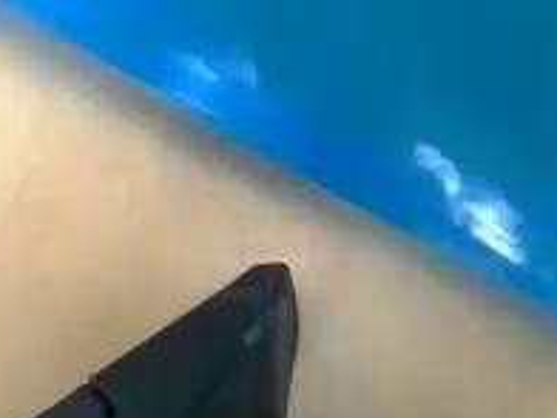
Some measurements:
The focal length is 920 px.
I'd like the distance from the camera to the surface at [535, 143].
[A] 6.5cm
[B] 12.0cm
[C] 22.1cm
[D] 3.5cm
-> [B] 12.0cm
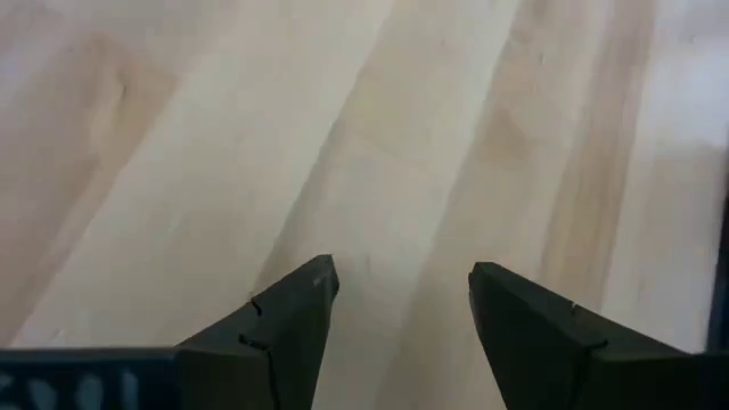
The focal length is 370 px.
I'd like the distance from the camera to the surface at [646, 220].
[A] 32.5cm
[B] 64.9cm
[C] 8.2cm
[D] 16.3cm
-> [D] 16.3cm
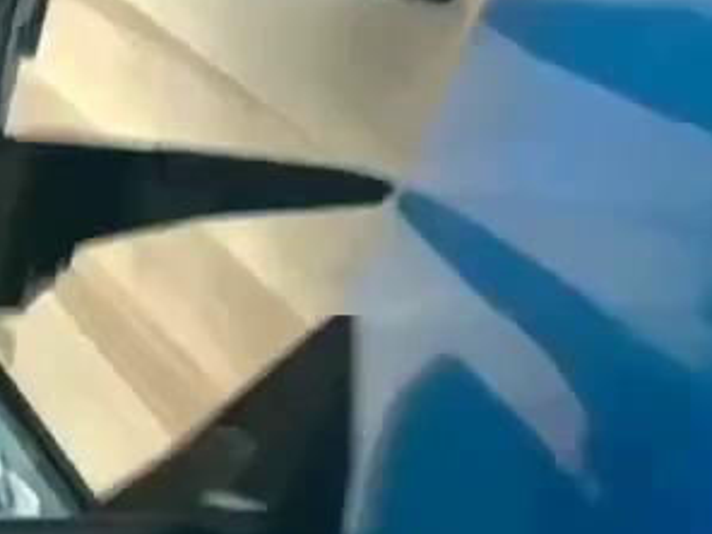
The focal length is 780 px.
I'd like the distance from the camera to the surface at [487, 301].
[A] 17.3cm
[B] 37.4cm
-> [A] 17.3cm
